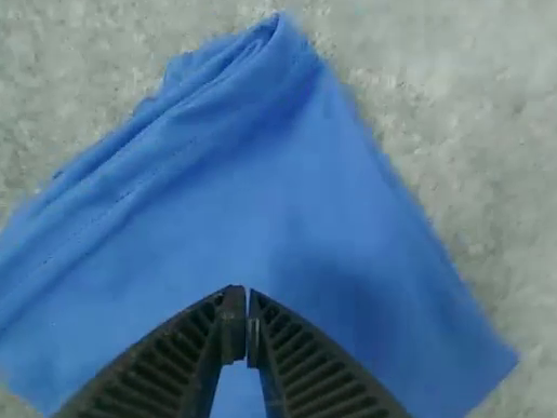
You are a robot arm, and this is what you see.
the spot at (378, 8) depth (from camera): 183 mm.
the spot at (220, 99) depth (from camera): 170 mm.
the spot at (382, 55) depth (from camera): 185 mm.
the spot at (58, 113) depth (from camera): 173 mm.
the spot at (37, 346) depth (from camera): 171 mm.
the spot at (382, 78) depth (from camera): 185 mm.
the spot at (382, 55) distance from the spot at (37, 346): 163 mm.
